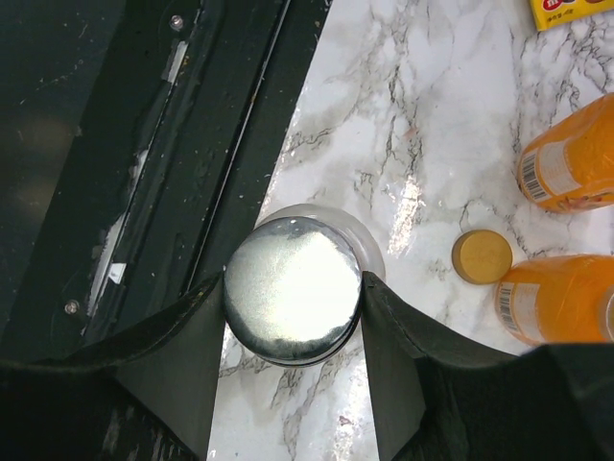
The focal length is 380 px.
Give the pixel coordinates of a silver lid.
<289, 311>
Depth estimate for the spot at pixel <251, 66>, please. (in metres)
0.303 m.
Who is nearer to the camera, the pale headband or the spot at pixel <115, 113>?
No pale headband in view.
